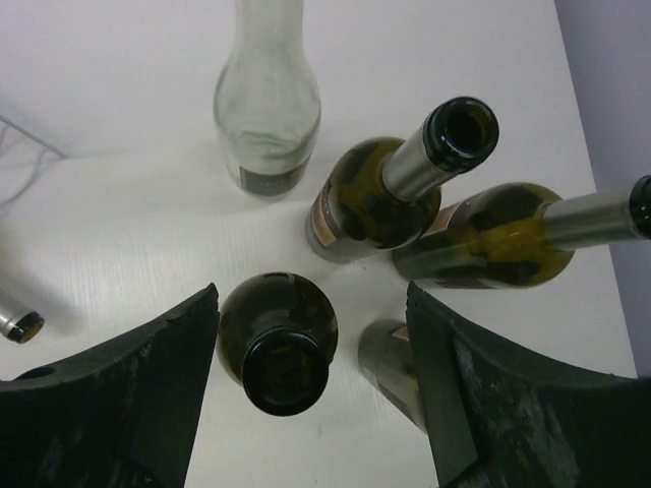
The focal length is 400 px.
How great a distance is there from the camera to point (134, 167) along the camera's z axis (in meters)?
0.412

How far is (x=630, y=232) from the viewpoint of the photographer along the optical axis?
185 millimetres

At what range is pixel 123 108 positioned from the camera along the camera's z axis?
41.7 centimetres

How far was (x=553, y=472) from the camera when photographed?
0.060 metres

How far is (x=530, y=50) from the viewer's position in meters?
0.504

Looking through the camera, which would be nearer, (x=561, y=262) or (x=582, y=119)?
(x=561, y=262)

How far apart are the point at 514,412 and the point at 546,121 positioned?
0.529 metres

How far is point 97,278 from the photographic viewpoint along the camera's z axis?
39.5 cm

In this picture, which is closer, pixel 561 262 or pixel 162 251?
pixel 561 262

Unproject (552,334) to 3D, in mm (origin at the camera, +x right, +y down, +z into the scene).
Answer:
(265, 105, 468)

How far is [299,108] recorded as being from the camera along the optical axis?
25.8 cm

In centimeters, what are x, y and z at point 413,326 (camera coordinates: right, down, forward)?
(3.0, 2.8, 14.0)

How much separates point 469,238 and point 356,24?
0.326 metres

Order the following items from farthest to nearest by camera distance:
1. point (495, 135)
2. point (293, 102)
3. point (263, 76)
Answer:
point (293, 102) → point (263, 76) → point (495, 135)

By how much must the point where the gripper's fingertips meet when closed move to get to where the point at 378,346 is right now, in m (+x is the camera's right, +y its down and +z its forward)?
(0.052, 0.071, 0.211)

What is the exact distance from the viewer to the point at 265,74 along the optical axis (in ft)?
0.737

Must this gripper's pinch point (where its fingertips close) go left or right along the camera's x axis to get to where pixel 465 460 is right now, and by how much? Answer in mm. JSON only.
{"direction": "right", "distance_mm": 37}

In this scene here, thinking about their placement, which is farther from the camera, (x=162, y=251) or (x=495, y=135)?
(x=162, y=251)

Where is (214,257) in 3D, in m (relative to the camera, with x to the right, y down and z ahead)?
(-0.119, 0.012, 0.415)

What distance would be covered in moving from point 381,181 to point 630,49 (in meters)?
0.432

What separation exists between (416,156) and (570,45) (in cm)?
50.6

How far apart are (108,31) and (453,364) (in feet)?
1.623

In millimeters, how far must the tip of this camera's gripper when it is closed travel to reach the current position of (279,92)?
145

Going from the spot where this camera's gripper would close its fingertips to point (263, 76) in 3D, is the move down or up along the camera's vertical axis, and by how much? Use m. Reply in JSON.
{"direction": "up", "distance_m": 0.116}

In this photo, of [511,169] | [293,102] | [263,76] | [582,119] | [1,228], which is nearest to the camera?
[263,76]

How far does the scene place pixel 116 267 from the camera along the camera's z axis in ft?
1.308

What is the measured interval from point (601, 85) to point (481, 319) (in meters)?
0.332
